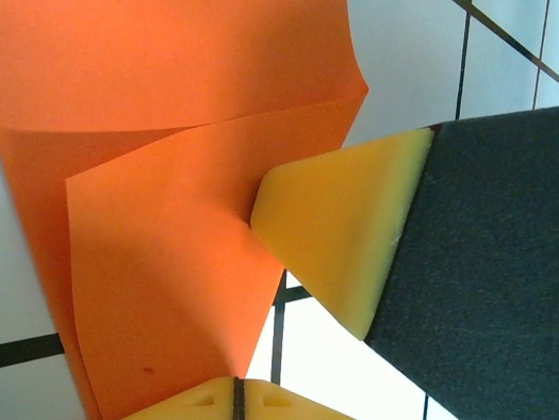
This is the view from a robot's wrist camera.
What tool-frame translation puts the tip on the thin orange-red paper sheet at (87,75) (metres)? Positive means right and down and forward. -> [-0.026, -0.067, 0.007]
